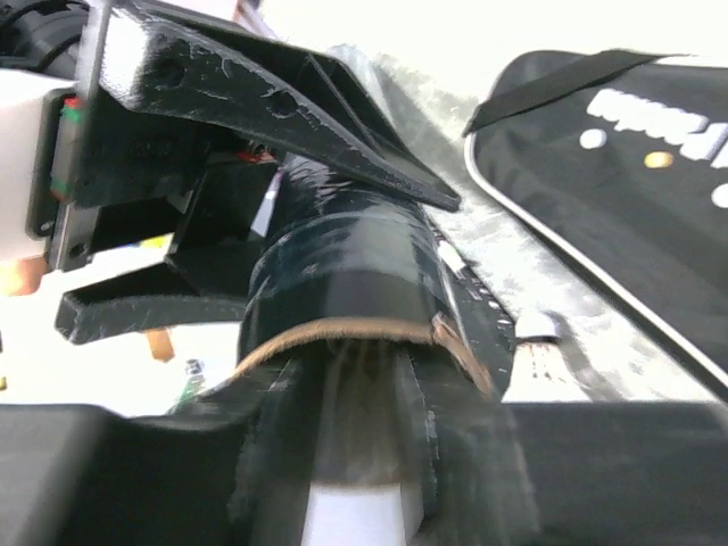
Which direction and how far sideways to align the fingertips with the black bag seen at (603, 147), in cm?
Right by 13.9 cm

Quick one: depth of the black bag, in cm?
Approx. 25.9 cm

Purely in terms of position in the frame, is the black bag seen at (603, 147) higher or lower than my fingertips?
Higher

